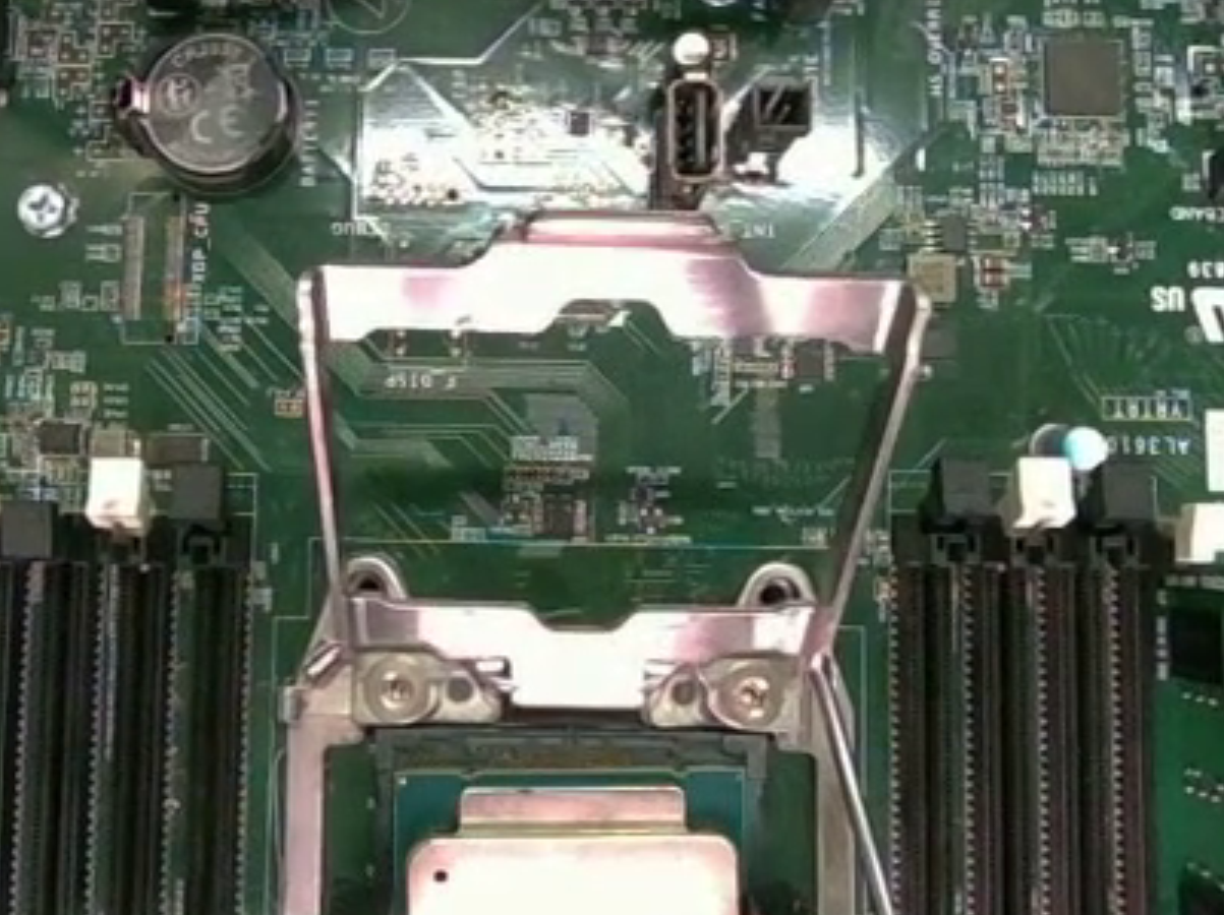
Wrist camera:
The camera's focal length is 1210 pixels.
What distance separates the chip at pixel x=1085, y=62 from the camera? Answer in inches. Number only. 7
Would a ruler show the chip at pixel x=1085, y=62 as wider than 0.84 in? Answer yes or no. no
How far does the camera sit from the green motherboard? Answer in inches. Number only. 7
